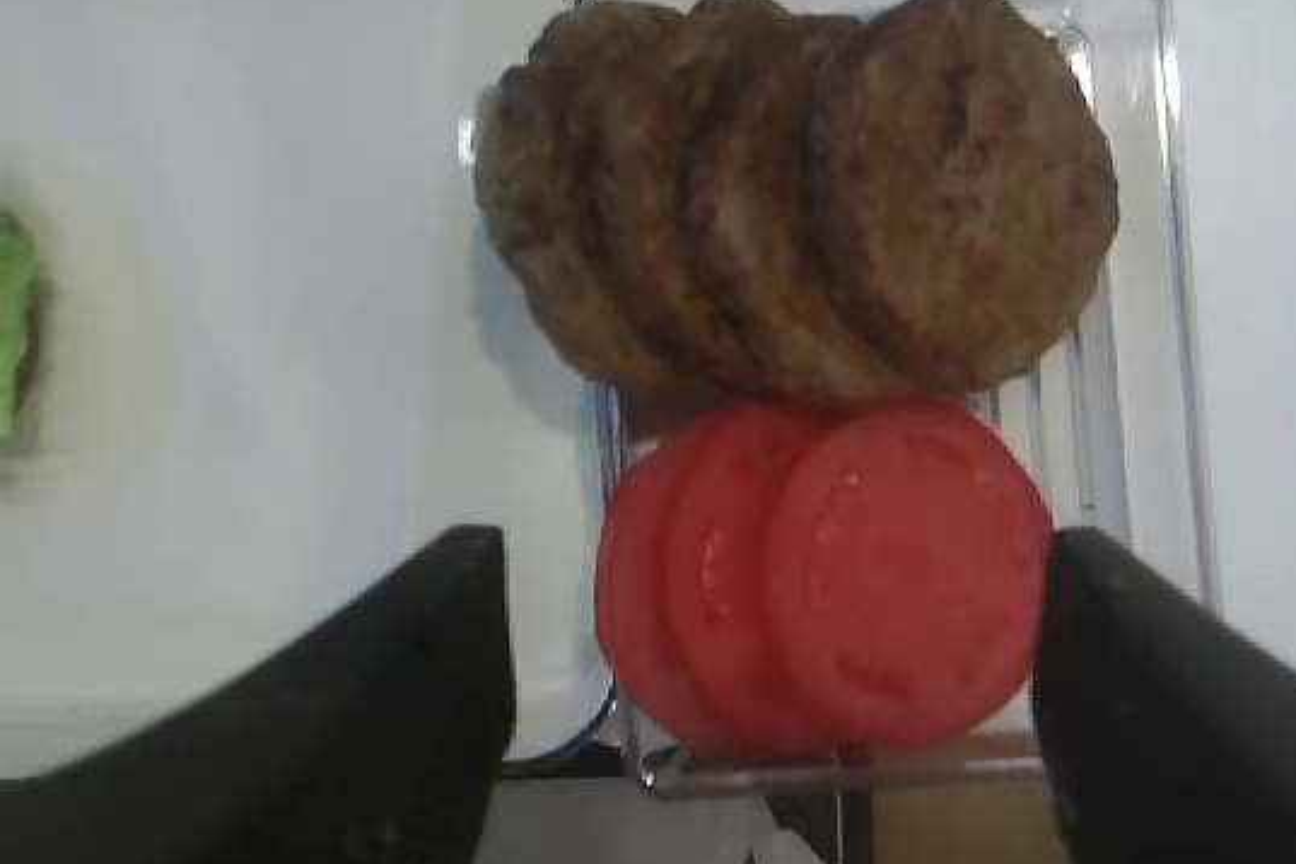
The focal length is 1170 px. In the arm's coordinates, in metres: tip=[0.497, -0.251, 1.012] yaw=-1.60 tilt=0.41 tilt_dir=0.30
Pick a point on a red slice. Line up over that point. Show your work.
Red slice: at (759, 440)
Going straight down, the gripper lands at: (862, 485)
Offset right in the picture ≈ -0.023 m
Offset up in the picture ≈ 0.010 m
Picture right, in the arm's axes = (cos(yaw), sin(yaw)) = (cos(-1.60), sin(-1.60)) = (-0.029, -1.000)
Picture up, in the arm's axes = (-sin(yaw), cos(yaw)) = (1.000, -0.029)
Move = offset right * picture right + offset up * picture up = -0.023 * (-0.029, -1.000) + 0.010 * (1.000, -0.029) = (0.011, 0.023) m
Goal = tip + move = (0.497, -0.251) + (0.011, 0.023) = (0.508, -0.228) m
Length of the move = sqrt(0.011^2 + 0.023^2) = 0.025 m
Lined up before moving (within 0.02 m)? 0.025 >= 0.02, so no
